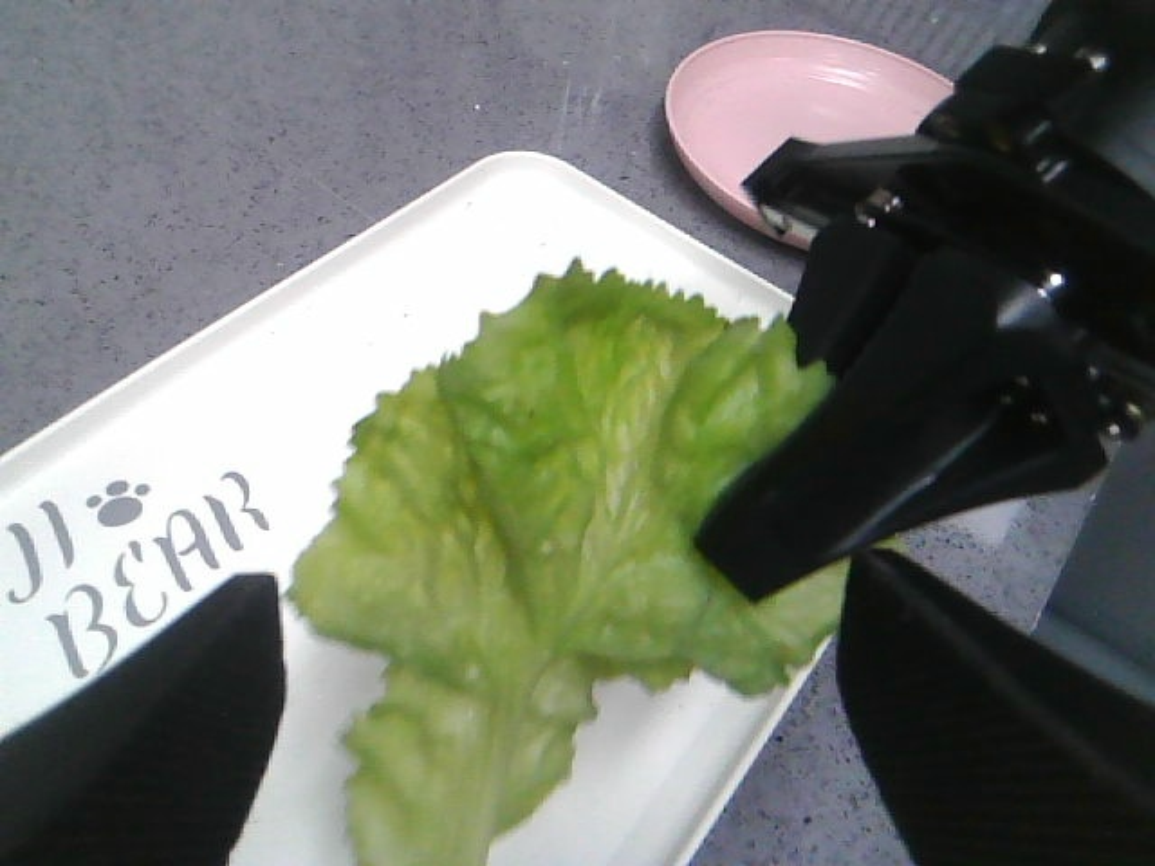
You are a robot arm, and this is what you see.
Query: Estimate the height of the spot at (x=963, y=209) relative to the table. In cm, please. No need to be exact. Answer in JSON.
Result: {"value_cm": 20}
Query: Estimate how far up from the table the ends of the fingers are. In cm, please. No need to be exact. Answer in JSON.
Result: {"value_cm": 19}
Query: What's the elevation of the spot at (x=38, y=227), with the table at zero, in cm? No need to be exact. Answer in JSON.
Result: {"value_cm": 0}
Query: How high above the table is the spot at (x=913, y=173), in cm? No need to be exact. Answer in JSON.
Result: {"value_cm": 20}
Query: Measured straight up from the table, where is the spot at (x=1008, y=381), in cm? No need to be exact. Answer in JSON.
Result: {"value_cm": 19}
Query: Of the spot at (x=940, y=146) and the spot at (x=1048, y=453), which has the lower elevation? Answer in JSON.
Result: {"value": "spot at (x=1048, y=453)"}
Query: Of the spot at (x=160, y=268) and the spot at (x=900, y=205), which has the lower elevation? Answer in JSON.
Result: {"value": "spot at (x=160, y=268)"}
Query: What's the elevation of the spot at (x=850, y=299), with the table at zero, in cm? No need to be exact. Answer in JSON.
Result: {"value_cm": 18}
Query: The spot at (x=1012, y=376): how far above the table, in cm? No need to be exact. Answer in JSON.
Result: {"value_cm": 19}
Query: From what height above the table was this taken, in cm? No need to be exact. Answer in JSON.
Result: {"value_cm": 30}
